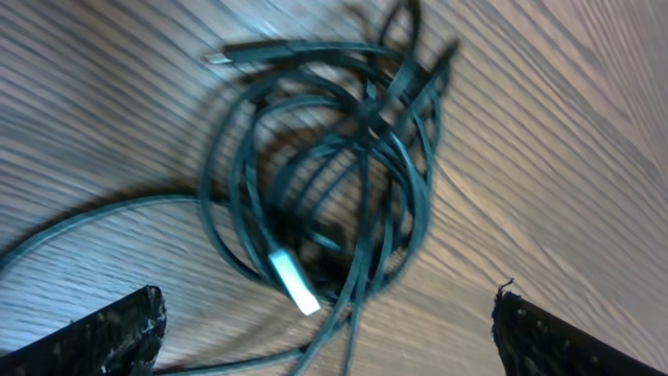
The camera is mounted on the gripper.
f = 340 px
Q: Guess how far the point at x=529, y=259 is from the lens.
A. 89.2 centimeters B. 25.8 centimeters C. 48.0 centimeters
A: B
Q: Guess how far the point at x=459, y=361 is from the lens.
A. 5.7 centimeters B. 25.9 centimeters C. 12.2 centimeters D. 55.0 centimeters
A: B
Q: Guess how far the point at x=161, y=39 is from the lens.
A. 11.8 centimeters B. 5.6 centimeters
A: A
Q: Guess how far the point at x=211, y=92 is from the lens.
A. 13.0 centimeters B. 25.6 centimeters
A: A
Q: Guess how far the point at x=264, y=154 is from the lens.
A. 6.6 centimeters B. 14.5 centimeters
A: B
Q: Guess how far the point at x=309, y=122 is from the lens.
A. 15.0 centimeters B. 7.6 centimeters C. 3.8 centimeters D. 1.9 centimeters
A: A
